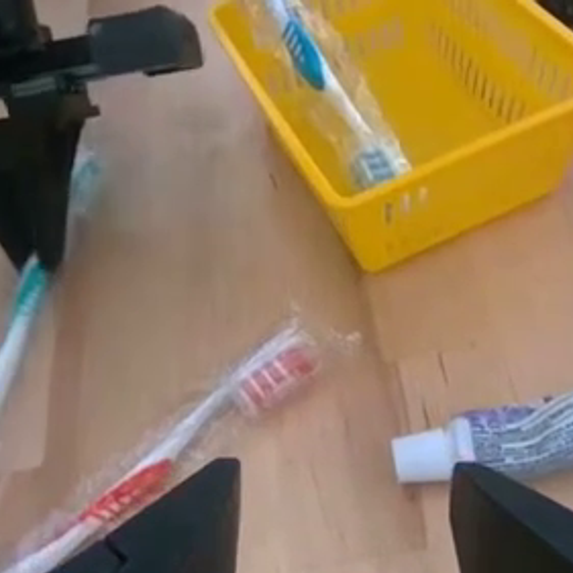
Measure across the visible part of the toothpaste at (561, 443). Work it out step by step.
Real size ≈ 2.3 cm
Edge pixels: (549, 398), (568, 469)
Apparent size = √((568 − 549)² + (469 − 398)²) = 73 px
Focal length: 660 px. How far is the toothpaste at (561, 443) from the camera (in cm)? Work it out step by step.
Depth = focal length × real size / apparent size = 660 × 2.3 / 73 = 20.8 cm
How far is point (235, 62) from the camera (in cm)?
27.5
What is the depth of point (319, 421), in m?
0.247
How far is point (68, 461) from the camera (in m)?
0.260
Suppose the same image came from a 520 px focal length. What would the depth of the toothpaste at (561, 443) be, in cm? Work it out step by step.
Depth = focal length × real size / apparent size = 520 × 2.3 / 73 = 16.4 cm
